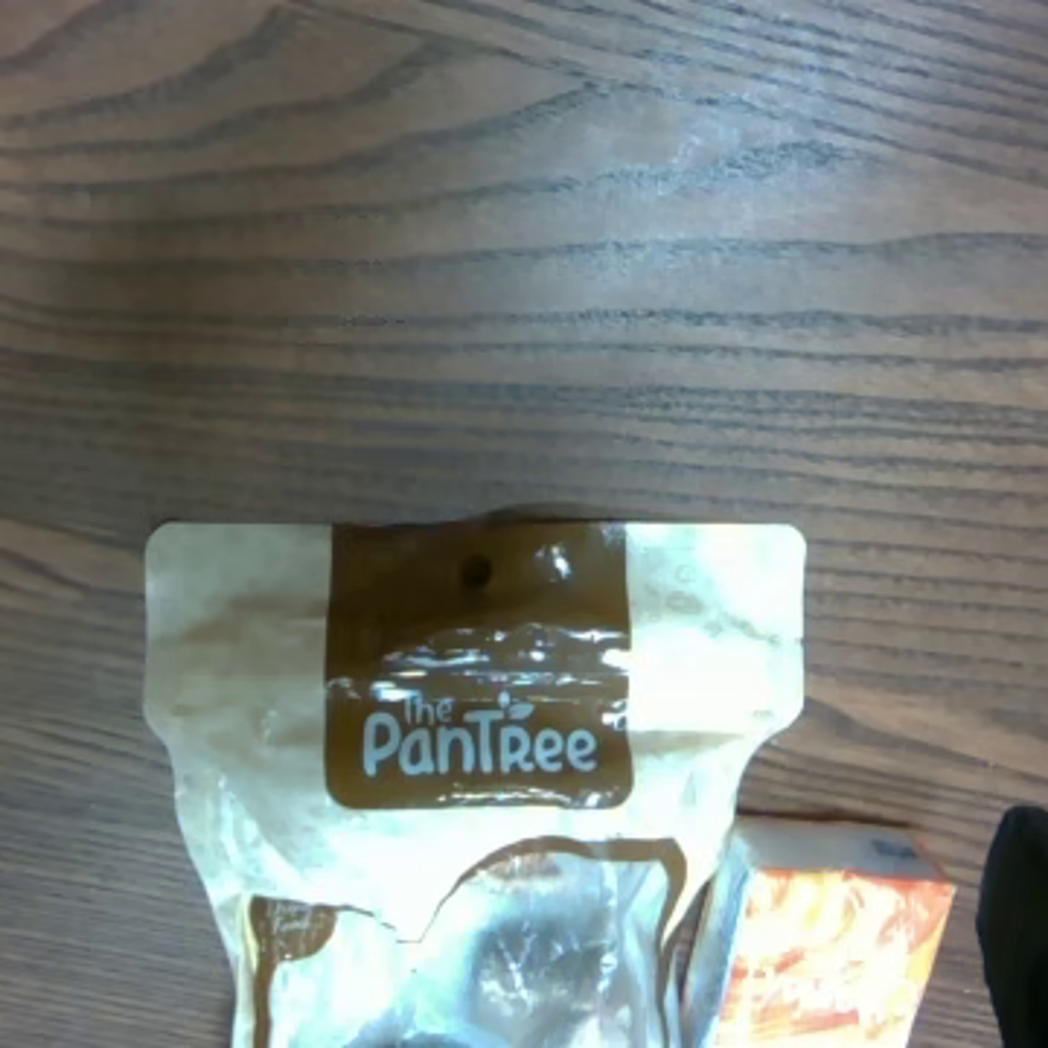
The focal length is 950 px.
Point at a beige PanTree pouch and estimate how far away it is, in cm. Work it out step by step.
Pixel: (467, 703)
Opposite edges: (179, 784), (737, 784)
Apparent size = 737 - 179 = 558 px
Real size ≈ 13.4 cm
Distance = focal length · real size / apparent size = 950 · 13.4 / 558 = 22.8 cm
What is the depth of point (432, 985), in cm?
24.6
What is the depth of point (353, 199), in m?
0.201
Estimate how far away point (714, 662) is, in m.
0.217
